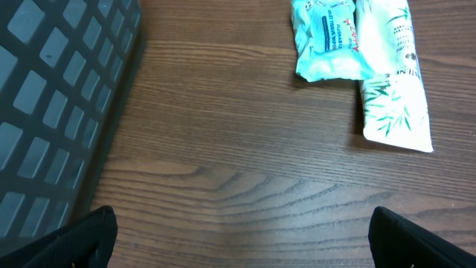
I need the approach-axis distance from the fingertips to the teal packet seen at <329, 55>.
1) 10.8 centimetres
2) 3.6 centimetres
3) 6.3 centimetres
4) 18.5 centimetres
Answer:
4)
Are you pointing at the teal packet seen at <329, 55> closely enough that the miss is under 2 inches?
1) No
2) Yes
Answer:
1)
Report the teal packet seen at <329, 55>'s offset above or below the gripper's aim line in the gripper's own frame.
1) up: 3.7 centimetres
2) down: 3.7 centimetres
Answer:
1)
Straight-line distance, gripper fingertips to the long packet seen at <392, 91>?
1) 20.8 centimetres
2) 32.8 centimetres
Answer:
1)
